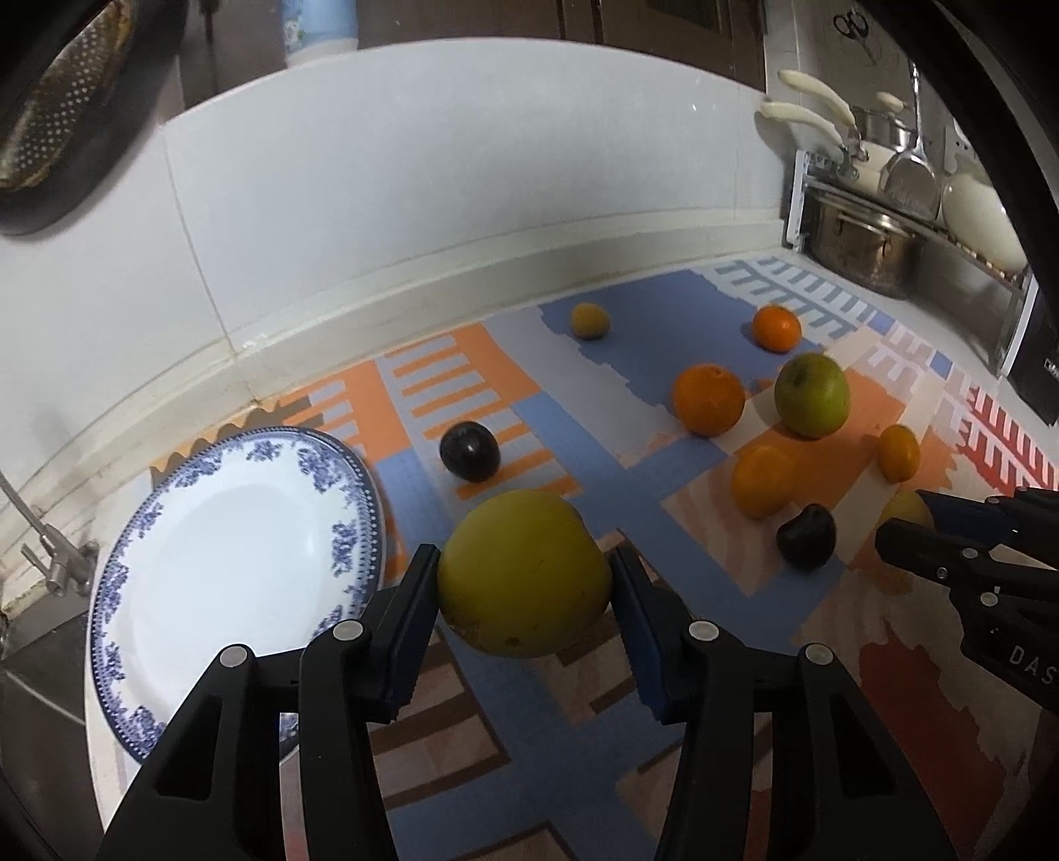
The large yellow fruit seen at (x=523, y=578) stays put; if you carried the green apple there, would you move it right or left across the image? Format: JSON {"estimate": "left"}
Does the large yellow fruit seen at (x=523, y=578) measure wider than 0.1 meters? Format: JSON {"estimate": false}
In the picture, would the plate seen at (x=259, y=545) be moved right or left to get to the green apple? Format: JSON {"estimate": "right"}
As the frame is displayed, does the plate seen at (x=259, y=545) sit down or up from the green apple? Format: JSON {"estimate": "down"}
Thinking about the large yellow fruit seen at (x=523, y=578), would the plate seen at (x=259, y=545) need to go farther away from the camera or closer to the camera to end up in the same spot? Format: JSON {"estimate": "closer"}
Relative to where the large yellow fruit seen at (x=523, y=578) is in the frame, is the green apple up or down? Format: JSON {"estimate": "up"}
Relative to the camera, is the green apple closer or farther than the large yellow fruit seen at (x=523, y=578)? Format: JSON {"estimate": "farther"}
